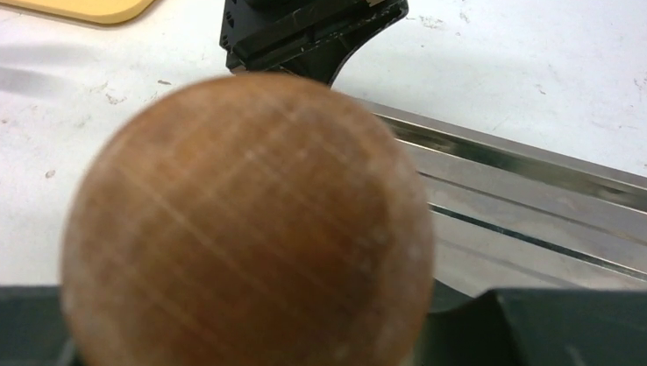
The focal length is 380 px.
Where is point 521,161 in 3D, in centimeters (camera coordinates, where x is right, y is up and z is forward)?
(13.6, 1.5, 26.3)

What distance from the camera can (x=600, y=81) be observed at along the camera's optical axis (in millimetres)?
308

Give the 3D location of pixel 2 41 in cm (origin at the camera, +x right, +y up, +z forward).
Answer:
(-29.8, 13.1, 33.8)

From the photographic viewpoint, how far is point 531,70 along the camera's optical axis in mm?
316

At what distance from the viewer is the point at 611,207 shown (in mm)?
243

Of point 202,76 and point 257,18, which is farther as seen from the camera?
point 202,76

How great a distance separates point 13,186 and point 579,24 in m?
0.484

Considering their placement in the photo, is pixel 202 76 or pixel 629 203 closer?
pixel 629 203

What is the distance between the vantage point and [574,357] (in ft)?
0.102

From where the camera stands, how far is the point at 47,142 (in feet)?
0.894

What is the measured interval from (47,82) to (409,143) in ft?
0.984

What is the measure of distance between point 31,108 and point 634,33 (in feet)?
1.705

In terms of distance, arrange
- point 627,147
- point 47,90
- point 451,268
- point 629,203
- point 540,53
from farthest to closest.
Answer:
1. point 540,53
2. point 47,90
3. point 627,147
4. point 629,203
5. point 451,268

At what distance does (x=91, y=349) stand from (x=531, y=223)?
0.830 ft

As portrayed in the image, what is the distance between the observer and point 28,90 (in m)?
0.302

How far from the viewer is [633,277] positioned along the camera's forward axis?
21.9 centimetres

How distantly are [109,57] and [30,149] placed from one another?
10.6 centimetres

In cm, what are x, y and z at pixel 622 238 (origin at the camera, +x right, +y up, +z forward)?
(18.0, -3.4, 23.2)

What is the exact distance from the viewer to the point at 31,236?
0.758 feet

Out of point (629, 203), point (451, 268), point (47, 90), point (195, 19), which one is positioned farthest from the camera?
point (195, 19)

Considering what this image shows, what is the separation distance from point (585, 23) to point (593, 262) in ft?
0.818

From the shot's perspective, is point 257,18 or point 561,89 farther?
point 561,89

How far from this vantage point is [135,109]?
0.952 feet
